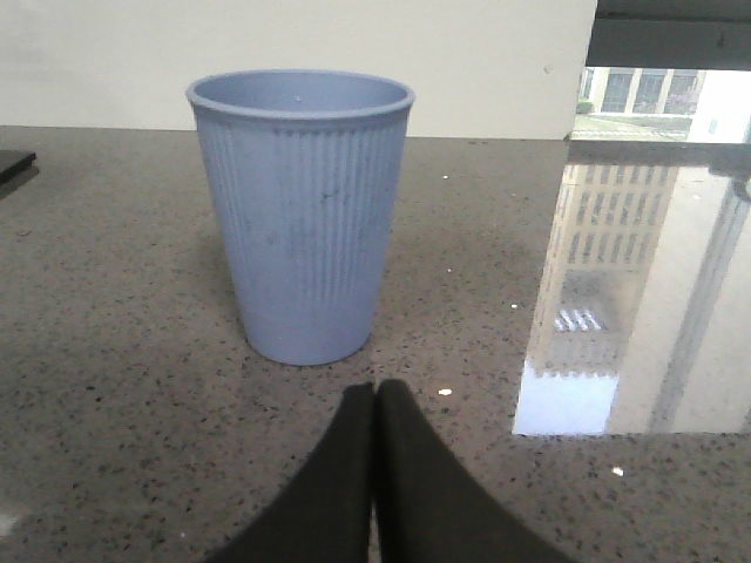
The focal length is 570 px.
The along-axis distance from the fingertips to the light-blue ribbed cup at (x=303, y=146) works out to 9 cm.
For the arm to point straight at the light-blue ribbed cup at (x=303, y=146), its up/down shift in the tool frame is 4 cm up.
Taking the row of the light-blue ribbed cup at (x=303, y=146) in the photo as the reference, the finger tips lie below it.
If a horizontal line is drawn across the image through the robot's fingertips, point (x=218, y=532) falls below it.
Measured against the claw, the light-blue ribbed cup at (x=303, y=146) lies left.
